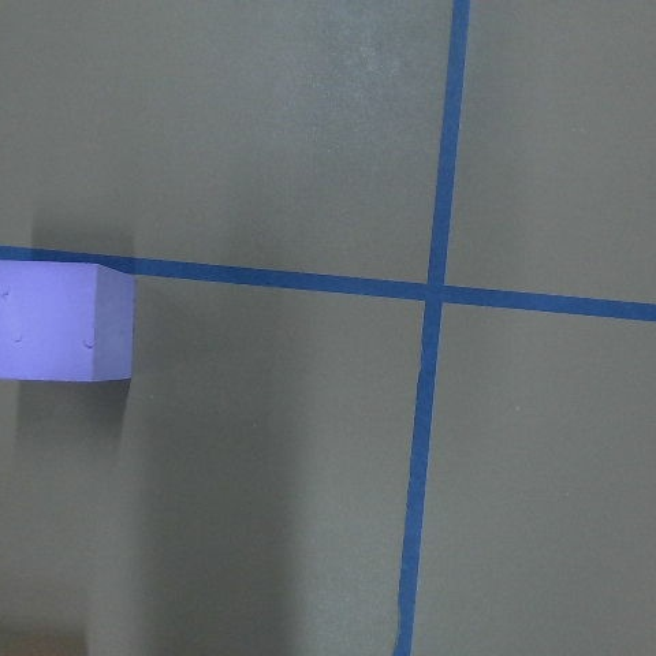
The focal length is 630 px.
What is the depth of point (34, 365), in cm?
31.8
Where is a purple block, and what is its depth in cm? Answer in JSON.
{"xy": [53, 320], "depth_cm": 31.9}
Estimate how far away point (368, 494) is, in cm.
37.0
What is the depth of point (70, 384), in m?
0.38
